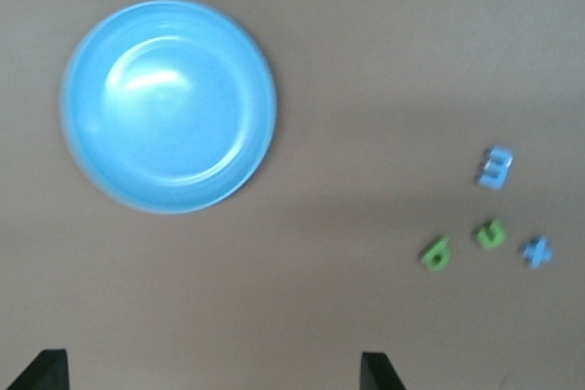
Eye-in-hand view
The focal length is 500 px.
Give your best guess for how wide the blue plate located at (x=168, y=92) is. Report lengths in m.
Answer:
0.204
